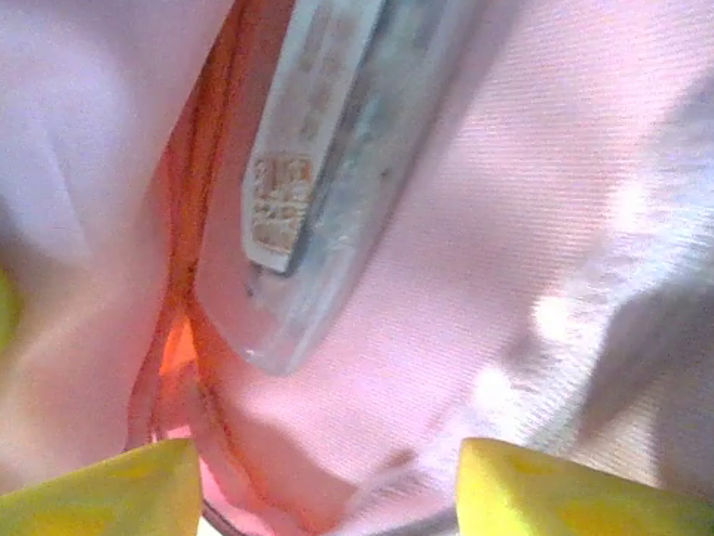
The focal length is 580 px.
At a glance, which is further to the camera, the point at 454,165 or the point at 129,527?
the point at 454,165

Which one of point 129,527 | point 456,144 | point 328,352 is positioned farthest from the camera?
point 328,352

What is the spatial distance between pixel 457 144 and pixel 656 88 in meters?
0.03

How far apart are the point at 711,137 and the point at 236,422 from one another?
124 millimetres

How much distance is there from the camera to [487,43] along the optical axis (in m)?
0.09

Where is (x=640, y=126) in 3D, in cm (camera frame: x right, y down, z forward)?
(3.8, -1.9, 7.9)

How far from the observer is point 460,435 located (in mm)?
106

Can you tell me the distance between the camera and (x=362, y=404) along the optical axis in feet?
0.40

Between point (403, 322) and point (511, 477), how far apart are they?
0.04 m

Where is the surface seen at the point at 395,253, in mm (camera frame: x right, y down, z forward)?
(7, -3, 109)

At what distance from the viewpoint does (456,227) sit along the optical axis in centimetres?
9.9

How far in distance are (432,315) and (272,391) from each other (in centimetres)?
5.2

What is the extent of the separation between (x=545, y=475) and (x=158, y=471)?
52 millimetres

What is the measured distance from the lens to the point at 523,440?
0.306 feet

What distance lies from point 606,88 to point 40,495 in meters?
0.09

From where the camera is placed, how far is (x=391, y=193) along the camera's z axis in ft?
0.35

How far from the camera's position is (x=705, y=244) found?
0.236 ft

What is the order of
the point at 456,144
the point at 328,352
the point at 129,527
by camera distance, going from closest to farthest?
the point at 129,527 → the point at 456,144 → the point at 328,352

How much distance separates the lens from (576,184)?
85 millimetres

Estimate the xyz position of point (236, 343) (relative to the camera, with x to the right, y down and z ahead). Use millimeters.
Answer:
(-30, 19, 143)

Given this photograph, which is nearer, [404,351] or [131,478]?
[131,478]

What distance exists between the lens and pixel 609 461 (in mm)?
88

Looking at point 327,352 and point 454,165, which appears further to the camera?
point 327,352
